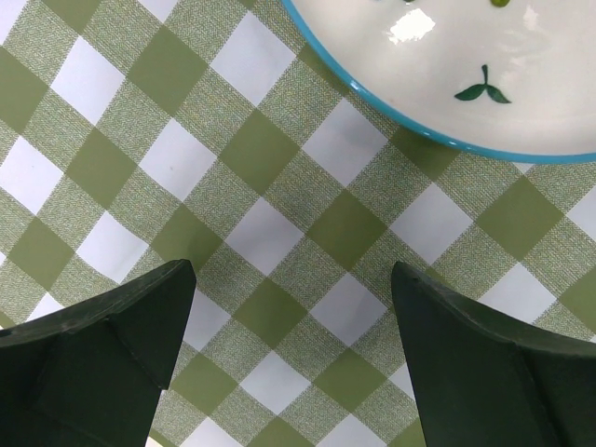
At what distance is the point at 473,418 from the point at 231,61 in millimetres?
137

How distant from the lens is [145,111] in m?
0.146

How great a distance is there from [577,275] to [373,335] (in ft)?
0.281

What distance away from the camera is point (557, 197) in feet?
0.459

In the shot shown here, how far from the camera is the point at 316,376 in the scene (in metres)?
0.165

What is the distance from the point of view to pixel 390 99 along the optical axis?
128mm

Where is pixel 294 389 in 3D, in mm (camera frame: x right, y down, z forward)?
(-3, 75, 167)

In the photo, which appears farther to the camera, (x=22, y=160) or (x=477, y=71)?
(x=22, y=160)

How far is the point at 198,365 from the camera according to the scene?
0.553ft

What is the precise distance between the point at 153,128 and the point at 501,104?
13.1 cm

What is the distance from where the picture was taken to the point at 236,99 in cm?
14.2

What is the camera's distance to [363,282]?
0.153 m

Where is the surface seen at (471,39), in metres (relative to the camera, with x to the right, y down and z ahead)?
(0.058, -0.064, 0.124)

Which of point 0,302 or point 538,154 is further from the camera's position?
point 0,302

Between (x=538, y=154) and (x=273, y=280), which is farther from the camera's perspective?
(x=273, y=280)

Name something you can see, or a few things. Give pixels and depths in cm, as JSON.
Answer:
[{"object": "cloth", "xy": [271, 158], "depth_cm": 14.5}, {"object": "plate", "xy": [466, 65], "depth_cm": 12.5}]

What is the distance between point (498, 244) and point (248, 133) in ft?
0.359

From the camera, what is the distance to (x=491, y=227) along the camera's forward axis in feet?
0.473
